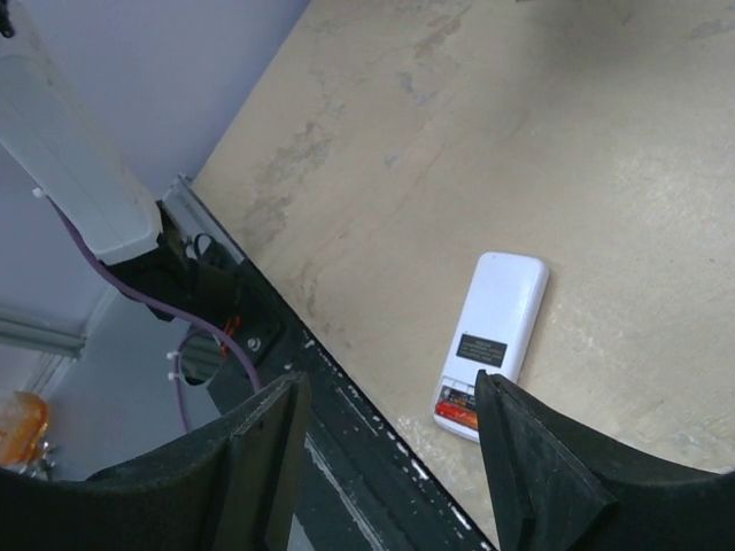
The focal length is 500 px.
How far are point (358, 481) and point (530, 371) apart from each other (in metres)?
0.162

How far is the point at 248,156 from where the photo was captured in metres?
0.674

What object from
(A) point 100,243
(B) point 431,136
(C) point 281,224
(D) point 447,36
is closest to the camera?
(A) point 100,243

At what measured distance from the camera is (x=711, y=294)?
0.281 metres

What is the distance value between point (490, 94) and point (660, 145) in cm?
16.2

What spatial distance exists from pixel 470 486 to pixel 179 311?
0.320 metres

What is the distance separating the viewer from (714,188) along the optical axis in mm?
299

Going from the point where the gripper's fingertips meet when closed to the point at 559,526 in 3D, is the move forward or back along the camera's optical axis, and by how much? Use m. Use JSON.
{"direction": "back", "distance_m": 0.077}

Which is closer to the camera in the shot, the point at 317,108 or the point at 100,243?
the point at 100,243

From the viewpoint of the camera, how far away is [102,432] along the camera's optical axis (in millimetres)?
661

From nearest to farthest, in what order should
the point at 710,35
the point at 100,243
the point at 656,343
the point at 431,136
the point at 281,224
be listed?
the point at 656,343, the point at 710,35, the point at 100,243, the point at 431,136, the point at 281,224

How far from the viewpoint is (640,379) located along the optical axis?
29.1cm

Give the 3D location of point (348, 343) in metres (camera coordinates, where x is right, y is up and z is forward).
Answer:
(-0.016, -0.062, 0.450)

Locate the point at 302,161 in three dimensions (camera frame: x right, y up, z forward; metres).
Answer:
(-0.075, 0.133, 0.590)

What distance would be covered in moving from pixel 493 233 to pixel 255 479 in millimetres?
332

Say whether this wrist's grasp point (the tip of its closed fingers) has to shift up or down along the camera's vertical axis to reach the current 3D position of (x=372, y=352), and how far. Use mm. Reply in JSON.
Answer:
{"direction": "down", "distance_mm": 39}

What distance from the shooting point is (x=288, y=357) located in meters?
0.489

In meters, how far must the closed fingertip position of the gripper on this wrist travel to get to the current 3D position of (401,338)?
0.270

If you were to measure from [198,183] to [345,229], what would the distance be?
13.17 inches

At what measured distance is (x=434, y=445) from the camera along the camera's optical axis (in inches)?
14.29

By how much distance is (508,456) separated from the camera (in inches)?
4.03

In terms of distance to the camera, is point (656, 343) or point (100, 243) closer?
point (656, 343)

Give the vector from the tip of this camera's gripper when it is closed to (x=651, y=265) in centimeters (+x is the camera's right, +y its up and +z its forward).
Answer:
(17.5, 3.4, 16.0)

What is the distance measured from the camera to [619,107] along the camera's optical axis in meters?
0.358

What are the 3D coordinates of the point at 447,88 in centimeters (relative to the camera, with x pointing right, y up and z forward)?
(7.7, 18.0, 47.9)

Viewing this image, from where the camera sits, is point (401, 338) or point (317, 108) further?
point (317, 108)

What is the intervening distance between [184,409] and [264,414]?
0.511 metres
